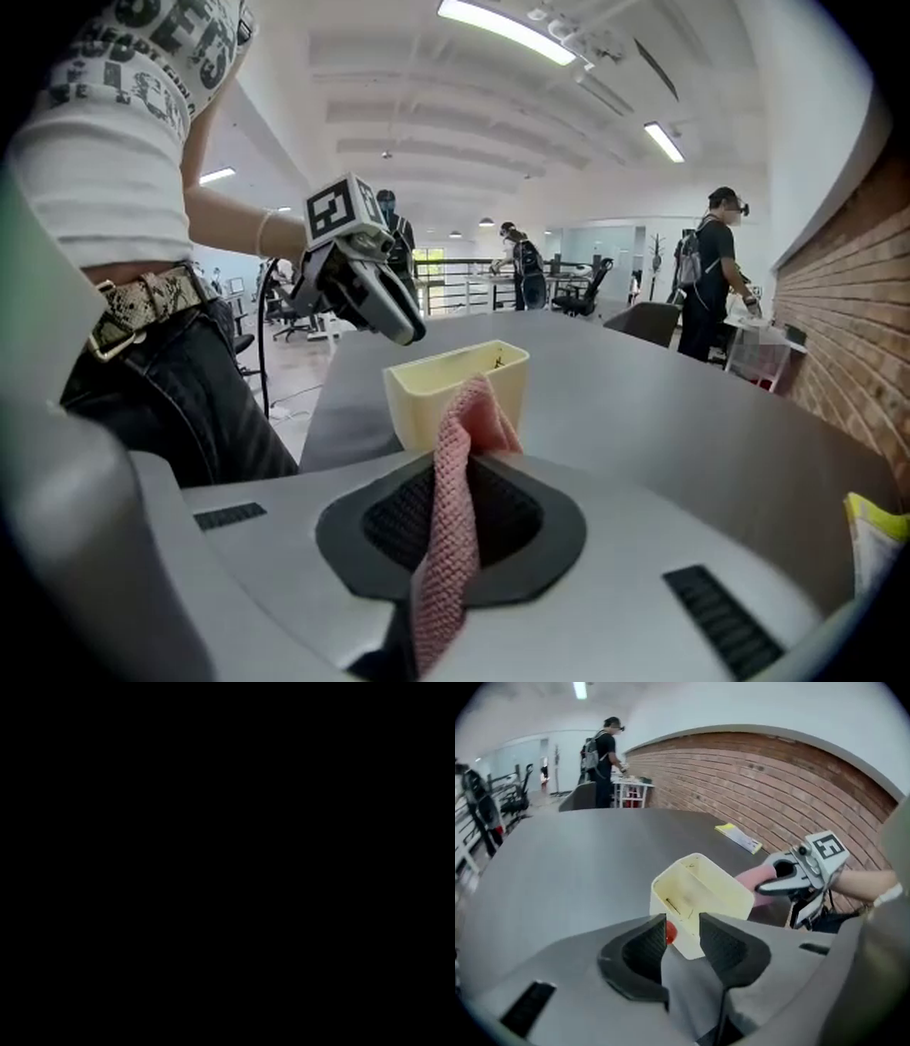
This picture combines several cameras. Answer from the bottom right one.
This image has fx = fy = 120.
**Question:** Give the depth of the box at (x=701, y=890) relative to the camera.
**Answer:** Close to 17.4 cm.

**Question:** Can you tell me whether pixel (x=602, y=771) or pixel (x=612, y=852) is closer to the camera?
**Answer:** Pixel (x=612, y=852) is the nearer one.

**Question:** In this image, which is closer: pixel (x=635, y=817) or pixel (x=649, y=801)?
**Answer:** Pixel (x=635, y=817) is closest.

**Question:** Guess how far pixel (x=604, y=803) is from the lens.
**Answer:** 132.1 cm from the camera.

**Question:** Is it pixel (x=751, y=914) or pixel (x=700, y=828) that's closer to the camera?
**Answer:** pixel (x=751, y=914)

**Question:** How far is pixel (x=604, y=803) located from the box at (x=701, y=890)?
**Answer:** It comes to 180.5 cm.

